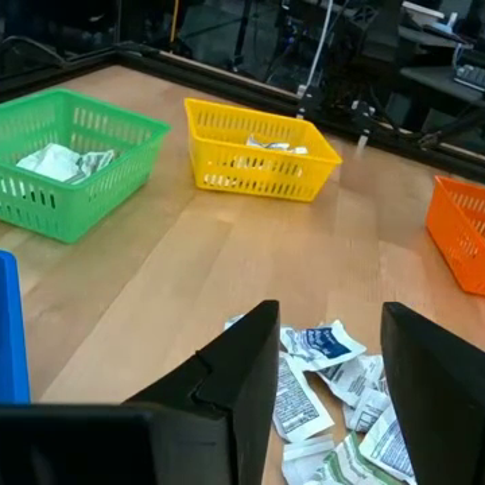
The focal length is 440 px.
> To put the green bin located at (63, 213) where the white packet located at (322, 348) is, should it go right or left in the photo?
right
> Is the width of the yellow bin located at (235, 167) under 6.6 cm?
No.
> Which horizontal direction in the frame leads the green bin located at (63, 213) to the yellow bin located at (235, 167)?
right
